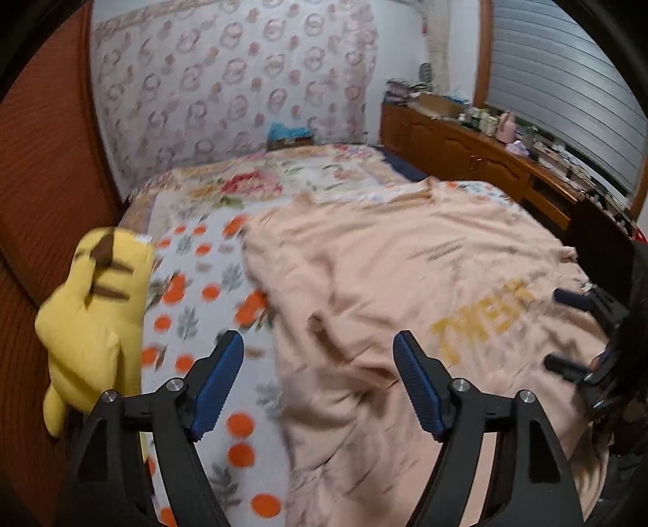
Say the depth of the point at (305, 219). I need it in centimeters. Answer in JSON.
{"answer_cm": 31.9}
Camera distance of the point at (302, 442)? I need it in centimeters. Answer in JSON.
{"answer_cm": 14.7}
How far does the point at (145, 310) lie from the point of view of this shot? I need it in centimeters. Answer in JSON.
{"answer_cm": 22.0}
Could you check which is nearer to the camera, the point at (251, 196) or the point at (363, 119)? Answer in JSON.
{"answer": "point at (251, 196)"}
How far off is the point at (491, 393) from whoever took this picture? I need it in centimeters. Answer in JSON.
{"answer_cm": 16.3}
